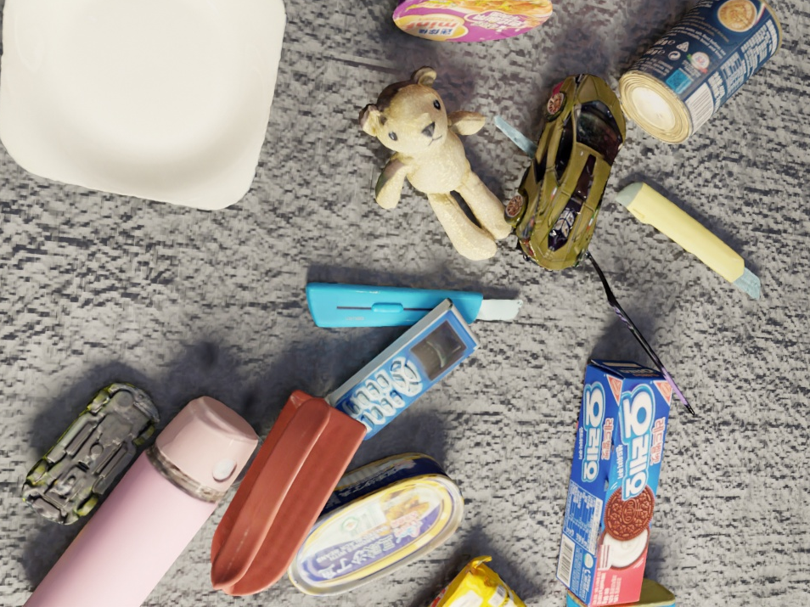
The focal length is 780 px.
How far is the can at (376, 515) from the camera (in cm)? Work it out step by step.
Opposite edges: (288, 576), (460, 490)
Physical span ≈ 15.2 cm
Span in pixels = sqrt((460 - 288)^2 + (576 - 490)^2) = 192 px
Distance = focal length * physical span / span in pixels = 780 * 15.2 / 192 = 61.8 cm
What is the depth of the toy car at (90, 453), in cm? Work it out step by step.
Opposite edges: (142, 390), (41, 515)
Physical span ≈ 11.3 cm
Span in pixels = sqrt((142 - 41)^2 + (515 - 390)^2) = 161 px
Distance = focal length * physical span / span in pixels = 780 * 11.3 / 161 = 54.7 cm
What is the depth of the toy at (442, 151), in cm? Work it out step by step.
Opposite edges: (427, 66), (473, 260)
Physical span ≈ 14.9 cm
Span in pixels = sqrt((473 - 427)^2 + (260 - 66)^2) = 199 px
Distance = focal length * physical span / span in pixels = 780 * 14.9 / 199 = 58.4 cm
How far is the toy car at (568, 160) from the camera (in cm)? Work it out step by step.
Opposite edges: (565, 77), (565, 268)
Physical span ≈ 14.7 cm
Span in pixels = 268 - 77 = 191 px
Distance = focal length * physical span / span in pixels = 780 * 14.7 / 191 = 60.0 cm
